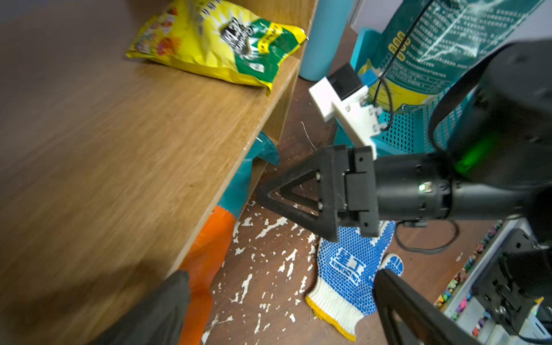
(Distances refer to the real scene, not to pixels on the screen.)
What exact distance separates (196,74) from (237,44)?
48 millimetres

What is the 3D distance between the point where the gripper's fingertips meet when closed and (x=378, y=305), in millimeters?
48

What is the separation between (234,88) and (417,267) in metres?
0.380

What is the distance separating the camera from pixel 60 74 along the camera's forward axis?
0.163m

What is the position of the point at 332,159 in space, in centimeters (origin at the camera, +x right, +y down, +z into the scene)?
(4.2, -0.7, 15.0)

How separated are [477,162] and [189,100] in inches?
8.73

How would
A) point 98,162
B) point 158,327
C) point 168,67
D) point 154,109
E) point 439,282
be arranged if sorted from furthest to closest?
point 439,282, point 168,67, point 154,109, point 98,162, point 158,327

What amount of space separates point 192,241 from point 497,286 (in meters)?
0.481

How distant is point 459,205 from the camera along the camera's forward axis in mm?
149

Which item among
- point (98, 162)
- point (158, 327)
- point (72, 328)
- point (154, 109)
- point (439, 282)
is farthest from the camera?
point (439, 282)

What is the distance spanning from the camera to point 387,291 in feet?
0.276

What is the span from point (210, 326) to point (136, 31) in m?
0.325

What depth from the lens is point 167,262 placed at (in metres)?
0.116

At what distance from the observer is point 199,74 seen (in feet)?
0.628

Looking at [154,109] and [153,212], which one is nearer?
[153,212]

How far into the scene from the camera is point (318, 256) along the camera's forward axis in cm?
29.1

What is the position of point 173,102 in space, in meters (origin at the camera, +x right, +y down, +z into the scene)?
(-0.092, -0.056, 0.172)

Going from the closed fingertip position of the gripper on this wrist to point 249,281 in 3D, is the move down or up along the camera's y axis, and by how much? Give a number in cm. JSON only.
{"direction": "down", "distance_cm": 9.5}

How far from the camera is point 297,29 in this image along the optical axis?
20.8 cm

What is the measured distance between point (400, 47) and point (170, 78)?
400 mm

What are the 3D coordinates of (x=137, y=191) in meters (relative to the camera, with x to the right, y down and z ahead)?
(-0.095, 0.014, 0.131)

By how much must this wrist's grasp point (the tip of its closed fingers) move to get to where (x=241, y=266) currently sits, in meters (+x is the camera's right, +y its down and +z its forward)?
(-0.052, 0.079, 0.179)

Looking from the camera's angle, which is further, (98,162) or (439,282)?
(439,282)

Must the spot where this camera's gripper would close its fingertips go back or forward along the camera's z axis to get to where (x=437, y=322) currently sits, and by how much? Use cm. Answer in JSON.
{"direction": "back", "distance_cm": 3.4}

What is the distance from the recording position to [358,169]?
0.151 m

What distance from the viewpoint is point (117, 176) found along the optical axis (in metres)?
0.133

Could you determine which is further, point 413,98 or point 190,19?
point 413,98
